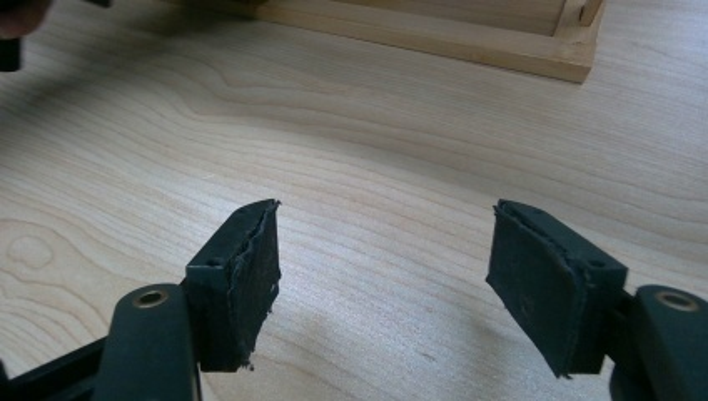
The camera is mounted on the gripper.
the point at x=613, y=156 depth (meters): 0.15
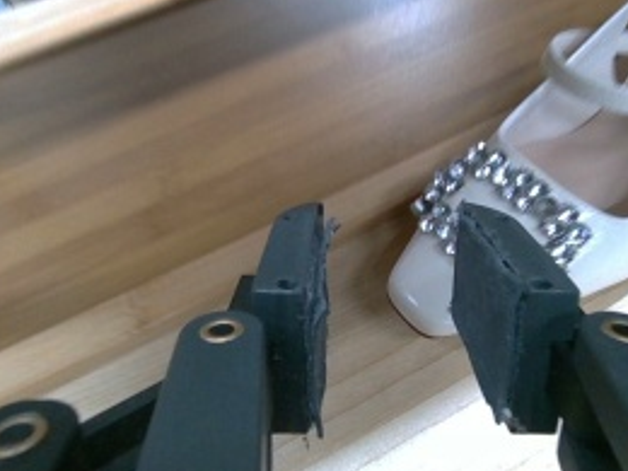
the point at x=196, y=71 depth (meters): 0.30
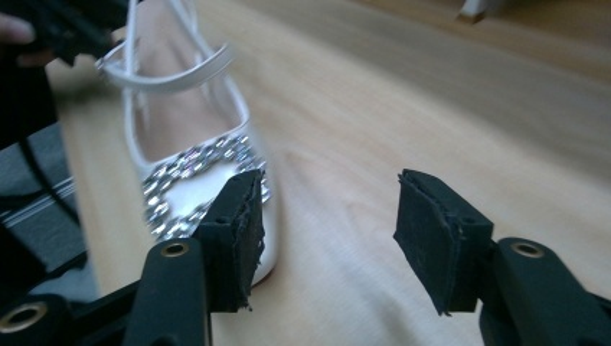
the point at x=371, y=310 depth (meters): 0.13
